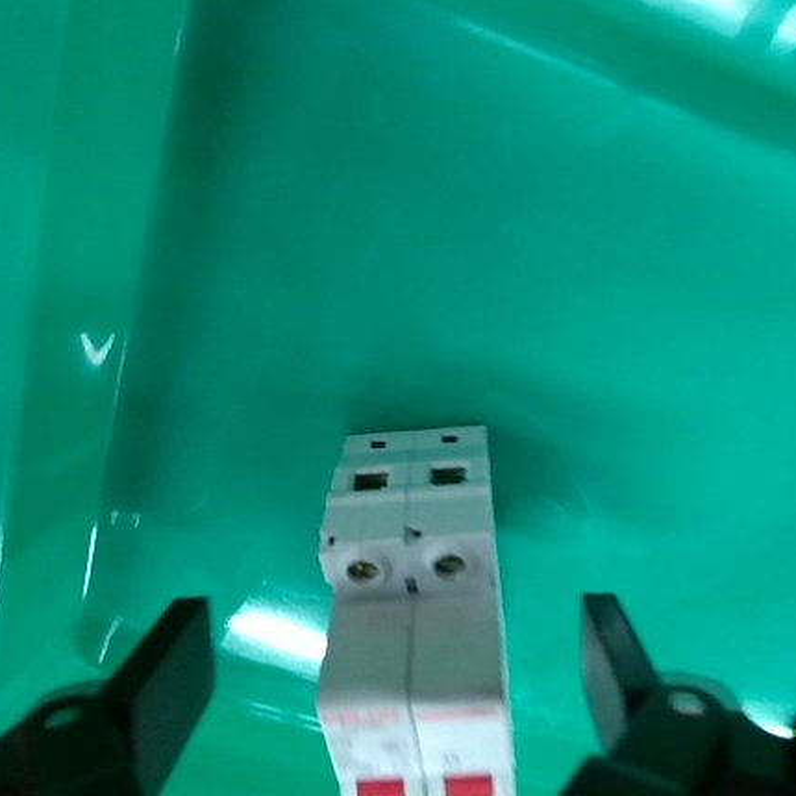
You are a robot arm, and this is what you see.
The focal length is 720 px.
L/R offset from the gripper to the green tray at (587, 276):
Right: 4.3 cm.
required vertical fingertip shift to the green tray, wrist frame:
Up: 7.7 cm.
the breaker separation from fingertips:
3.0 cm.
